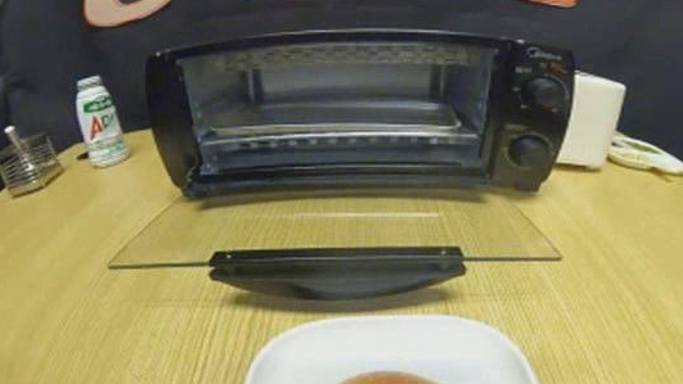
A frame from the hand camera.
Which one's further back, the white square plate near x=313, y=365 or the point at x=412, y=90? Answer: the point at x=412, y=90
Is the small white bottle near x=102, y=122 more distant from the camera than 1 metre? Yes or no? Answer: no
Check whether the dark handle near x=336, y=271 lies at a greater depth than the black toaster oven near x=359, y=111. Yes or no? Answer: no
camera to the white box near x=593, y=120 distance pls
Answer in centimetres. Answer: 44.9 centimetres
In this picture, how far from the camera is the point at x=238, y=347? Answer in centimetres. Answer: 22.5 centimetres
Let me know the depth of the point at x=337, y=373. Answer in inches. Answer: 7.9 inches
